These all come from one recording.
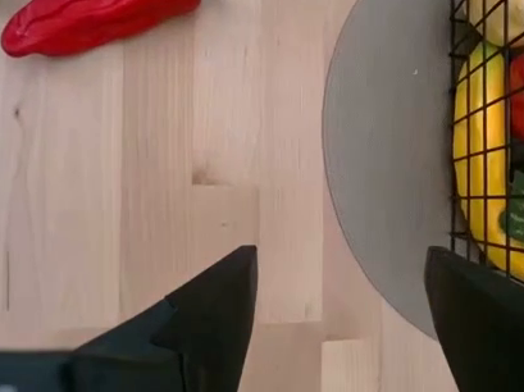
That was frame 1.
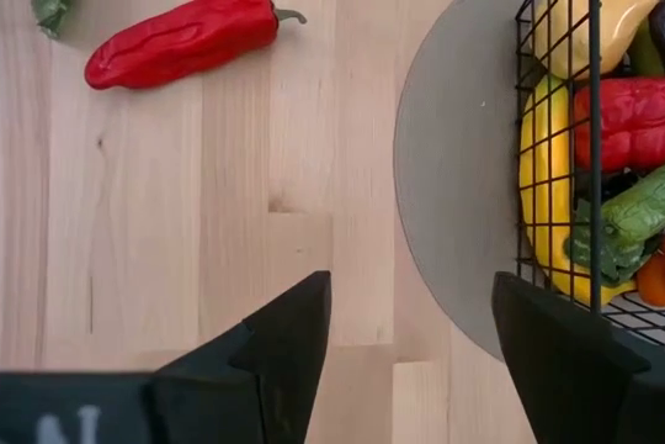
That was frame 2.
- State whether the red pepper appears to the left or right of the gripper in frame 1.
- Left
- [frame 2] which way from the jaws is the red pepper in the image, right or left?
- Left
